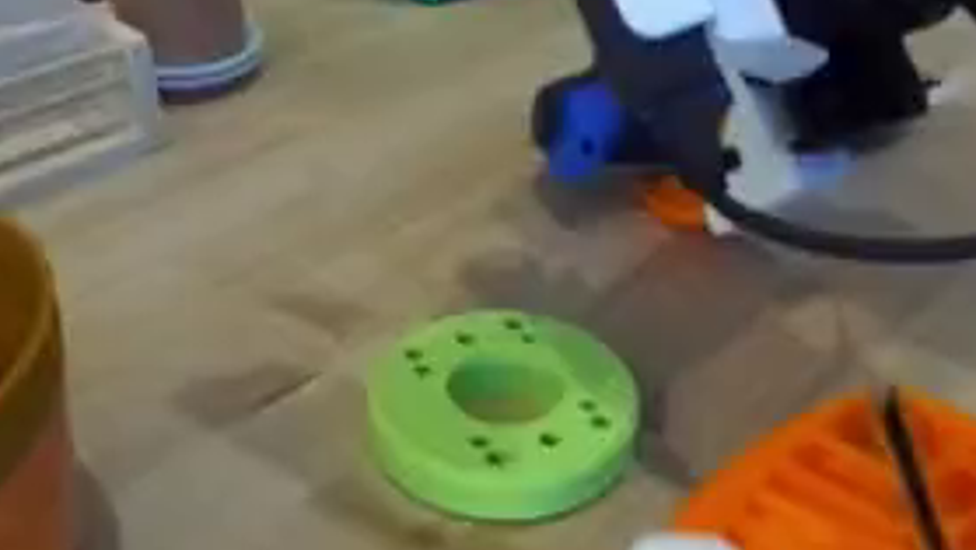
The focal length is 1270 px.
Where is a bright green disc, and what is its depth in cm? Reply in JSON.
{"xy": [501, 394], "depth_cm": 43.1}
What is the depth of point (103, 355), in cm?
44.4
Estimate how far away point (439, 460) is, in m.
0.388
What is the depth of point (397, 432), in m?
0.396
